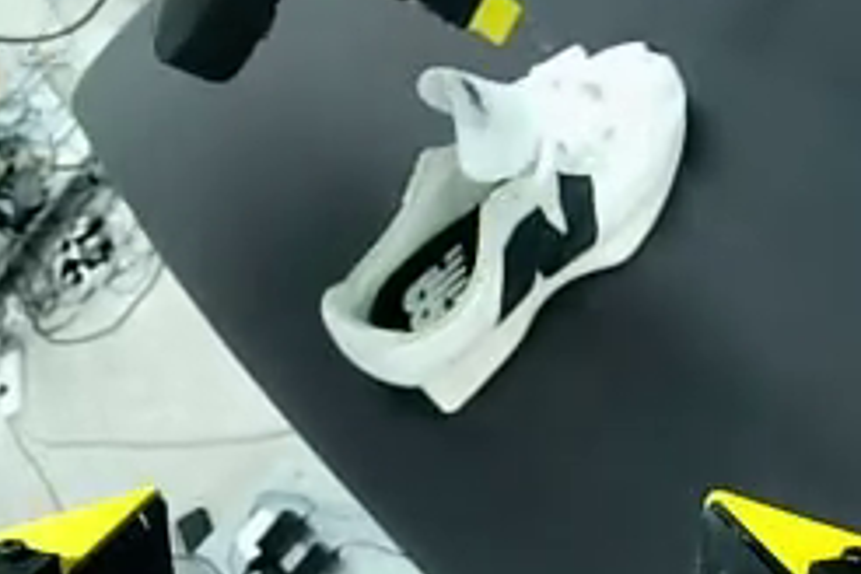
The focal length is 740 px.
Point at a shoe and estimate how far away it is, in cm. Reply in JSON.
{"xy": [547, 190], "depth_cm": 43.9}
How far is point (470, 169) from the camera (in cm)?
38.2
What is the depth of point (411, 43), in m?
0.638
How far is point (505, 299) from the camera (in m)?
0.444
